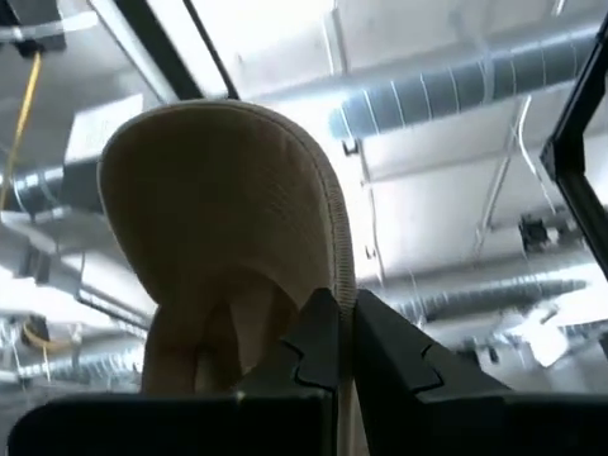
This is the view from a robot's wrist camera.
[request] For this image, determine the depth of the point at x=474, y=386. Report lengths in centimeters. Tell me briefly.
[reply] The distance from the camera to the point at x=474, y=386 is 5.8 centimeters.
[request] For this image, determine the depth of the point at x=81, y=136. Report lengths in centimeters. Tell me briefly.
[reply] The distance from the camera to the point at x=81, y=136 is 201.6 centimeters.
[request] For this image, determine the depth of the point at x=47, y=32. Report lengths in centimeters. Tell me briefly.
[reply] The distance from the camera to the point at x=47, y=32 is 162.1 centimeters.
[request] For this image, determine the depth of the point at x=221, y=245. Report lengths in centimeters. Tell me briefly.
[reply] The distance from the camera to the point at x=221, y=245 is 19.6 centimeters.
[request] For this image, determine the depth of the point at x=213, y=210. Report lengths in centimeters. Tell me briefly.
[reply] The distance from the camera to the point at x=213, y=210 is 18.6 centimeters.
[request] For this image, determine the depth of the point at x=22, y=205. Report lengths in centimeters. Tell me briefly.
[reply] The distance from the camera to the point at x=22, y=205 is 229.7 centimeters.
